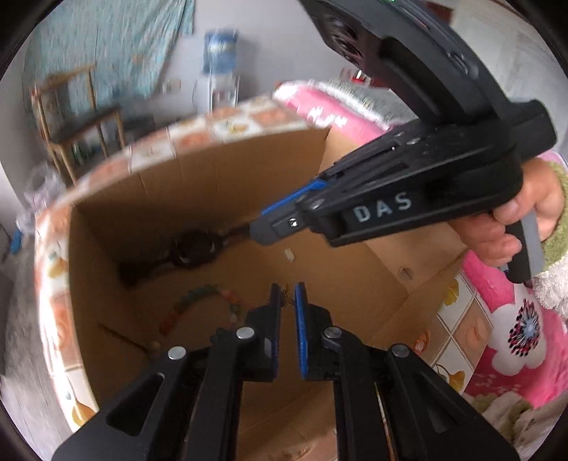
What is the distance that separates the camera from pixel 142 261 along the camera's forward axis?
0.694 feet

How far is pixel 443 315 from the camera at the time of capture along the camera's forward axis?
0.232 m

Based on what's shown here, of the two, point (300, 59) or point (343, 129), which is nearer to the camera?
point (343, 129)

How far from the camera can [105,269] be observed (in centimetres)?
14.4

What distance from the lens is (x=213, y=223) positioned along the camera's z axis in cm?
25.1

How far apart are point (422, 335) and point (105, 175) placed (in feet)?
1.933

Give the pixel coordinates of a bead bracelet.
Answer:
[202, 301]

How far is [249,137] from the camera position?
20.1 cm

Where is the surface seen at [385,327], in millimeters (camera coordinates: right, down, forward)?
(112, 98, 210)

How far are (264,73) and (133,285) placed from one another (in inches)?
81.41

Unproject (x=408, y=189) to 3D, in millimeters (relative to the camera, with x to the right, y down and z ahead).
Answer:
(42, -17, 64)

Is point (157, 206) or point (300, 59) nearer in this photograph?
point (157, 206)

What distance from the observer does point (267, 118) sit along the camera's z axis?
463 millimetres

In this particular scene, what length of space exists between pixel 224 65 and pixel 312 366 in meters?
1.748

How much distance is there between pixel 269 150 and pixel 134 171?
0.465 ft

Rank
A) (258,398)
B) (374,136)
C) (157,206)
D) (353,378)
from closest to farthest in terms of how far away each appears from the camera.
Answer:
(353,378) → (258,398) → (157,206) → (374,136)

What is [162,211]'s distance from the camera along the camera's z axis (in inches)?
7.61

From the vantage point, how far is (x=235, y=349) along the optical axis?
67mm
